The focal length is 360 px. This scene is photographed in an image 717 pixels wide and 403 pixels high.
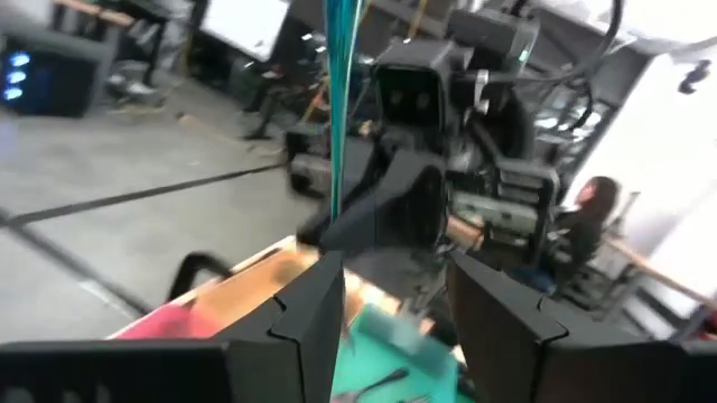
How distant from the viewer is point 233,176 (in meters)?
3.324

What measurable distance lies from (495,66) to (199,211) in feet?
8.416

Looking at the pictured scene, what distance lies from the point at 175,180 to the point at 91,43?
1392mm

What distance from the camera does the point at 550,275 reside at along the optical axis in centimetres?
217.0

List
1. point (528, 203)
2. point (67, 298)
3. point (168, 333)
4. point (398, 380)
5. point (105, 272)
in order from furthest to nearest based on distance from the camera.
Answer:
1. point (105, 272)
2. point (67, 298)
3. point (398, 380)
4. point (168, 333)
5. point (528, 203)

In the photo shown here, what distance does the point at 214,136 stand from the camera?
13.322 feet

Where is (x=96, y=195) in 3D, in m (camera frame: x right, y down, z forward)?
(-1.558, -0.057, 2.110)

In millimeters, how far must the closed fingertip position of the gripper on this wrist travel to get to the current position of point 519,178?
122

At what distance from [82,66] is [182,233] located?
5.304ft

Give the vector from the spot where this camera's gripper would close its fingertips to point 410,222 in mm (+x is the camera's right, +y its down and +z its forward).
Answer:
(18, -9, 98)

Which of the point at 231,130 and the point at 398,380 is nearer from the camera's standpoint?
the point at 398,380

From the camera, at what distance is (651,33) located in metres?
3.866

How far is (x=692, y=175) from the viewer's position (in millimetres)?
3827

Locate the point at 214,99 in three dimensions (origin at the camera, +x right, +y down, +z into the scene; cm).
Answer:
(-220.7, -158.5, 540.0)

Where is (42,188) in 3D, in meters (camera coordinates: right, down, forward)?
(-1.726, -0.089, 1.935)

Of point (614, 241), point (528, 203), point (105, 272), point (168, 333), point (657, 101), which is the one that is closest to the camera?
point (528, 203)

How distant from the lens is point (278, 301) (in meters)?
0.073

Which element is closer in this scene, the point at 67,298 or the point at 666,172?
the point at 67,298

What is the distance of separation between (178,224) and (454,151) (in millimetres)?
2350

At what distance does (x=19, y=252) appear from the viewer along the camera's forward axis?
4.982 feet

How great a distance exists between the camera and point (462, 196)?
0.710 feet

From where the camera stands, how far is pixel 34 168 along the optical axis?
2059 millimetres

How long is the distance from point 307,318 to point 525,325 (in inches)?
1.54

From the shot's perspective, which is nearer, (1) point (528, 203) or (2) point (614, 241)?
(1) point (528, 203)

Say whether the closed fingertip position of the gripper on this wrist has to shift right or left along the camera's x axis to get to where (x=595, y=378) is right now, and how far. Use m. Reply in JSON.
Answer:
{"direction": "right", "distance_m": 0.021}

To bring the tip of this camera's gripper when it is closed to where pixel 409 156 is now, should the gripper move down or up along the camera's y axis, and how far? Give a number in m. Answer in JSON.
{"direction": "up", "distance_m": 0.047}

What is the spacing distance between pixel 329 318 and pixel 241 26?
5.753 metres
